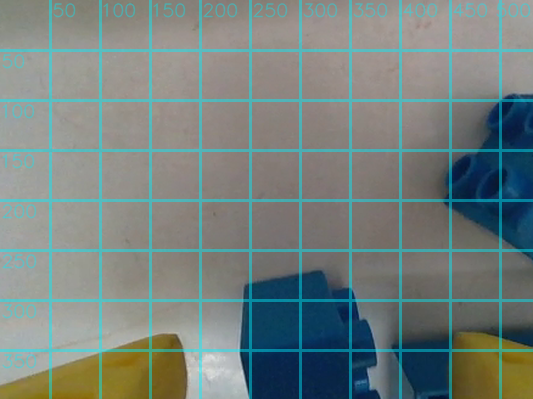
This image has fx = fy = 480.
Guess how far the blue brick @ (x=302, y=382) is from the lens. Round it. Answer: It's 3 inches away.
